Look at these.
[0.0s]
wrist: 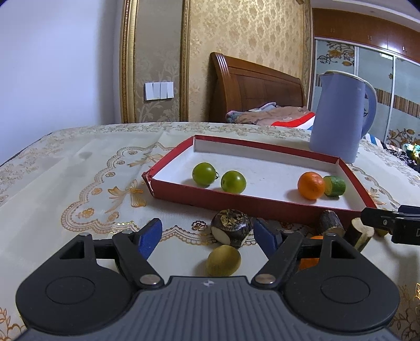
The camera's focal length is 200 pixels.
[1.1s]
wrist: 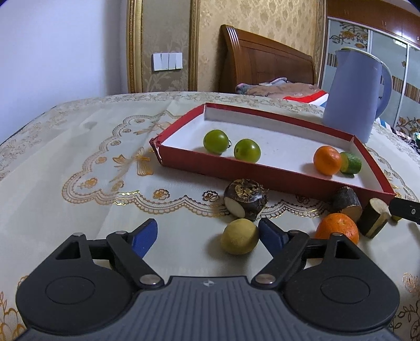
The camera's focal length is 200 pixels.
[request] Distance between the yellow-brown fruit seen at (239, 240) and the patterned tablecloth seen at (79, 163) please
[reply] Approx. 247 millimetres.
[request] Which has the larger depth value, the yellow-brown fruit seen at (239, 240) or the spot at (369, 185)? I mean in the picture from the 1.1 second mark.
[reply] The spot at (369, 185).
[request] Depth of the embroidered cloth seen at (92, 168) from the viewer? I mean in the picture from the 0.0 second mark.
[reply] Approx. 328 millimetres.
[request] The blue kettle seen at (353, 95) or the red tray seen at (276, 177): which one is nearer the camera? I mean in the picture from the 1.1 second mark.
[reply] The red tray.
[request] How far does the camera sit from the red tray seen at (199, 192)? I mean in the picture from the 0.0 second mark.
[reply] Approx. 228 millimetres.
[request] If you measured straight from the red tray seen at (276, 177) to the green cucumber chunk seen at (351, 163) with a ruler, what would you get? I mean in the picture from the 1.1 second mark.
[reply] Approx. 146 millimetres.
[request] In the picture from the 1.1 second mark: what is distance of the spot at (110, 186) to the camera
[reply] Approx. 209 millimetres.
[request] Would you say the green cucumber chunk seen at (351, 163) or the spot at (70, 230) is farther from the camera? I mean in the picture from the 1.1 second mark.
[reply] The green cucumber chunk seen at (351, 163).
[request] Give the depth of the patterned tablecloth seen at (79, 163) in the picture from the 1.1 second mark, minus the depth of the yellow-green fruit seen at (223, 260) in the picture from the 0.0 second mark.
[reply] 93 millimetres.
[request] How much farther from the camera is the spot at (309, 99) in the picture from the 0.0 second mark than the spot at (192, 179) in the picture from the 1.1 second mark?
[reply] 2606 millimetres.
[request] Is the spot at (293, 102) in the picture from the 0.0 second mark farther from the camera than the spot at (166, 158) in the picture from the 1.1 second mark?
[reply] Yes.
